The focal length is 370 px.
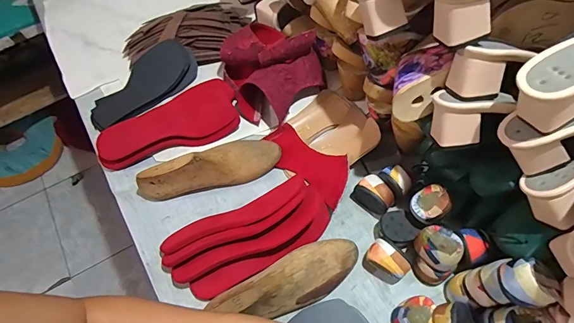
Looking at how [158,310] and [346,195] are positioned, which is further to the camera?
[346,195]

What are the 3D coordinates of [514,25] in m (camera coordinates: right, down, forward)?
(0.280, -0.167, 0.461)

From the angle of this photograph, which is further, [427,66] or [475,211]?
[475,211]

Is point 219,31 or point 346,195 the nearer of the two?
point 346,195

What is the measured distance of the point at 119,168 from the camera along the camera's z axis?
2.174 ft

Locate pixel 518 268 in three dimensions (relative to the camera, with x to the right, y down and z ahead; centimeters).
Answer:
(26.2, 12.1, 42.3)

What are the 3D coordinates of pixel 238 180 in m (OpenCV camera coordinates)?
(-0.084, 0.032, 0.640)

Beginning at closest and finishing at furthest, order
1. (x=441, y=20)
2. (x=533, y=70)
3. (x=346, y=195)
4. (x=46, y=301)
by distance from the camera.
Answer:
(x=46, y=301) → (x=533, y=70) → (x=441, y=20) → (x=346, y=195)

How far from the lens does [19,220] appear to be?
1522mm

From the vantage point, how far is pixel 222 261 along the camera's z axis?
54.9 centimetres

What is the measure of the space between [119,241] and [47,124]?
67.1 centimetres

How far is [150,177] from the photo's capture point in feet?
1.94

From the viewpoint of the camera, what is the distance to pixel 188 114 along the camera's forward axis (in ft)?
2.21

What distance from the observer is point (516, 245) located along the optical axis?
47.3cm

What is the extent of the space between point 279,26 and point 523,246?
58.6 centimetres

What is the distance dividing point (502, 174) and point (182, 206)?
0.49 m

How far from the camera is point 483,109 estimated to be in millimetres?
435

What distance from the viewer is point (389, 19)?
0.48m

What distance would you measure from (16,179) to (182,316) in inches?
62.49

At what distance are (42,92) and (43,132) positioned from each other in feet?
0.89

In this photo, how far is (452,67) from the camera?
457 millimetres

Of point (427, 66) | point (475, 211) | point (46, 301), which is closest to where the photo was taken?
point (46, 301)

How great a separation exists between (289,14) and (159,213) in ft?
1.52
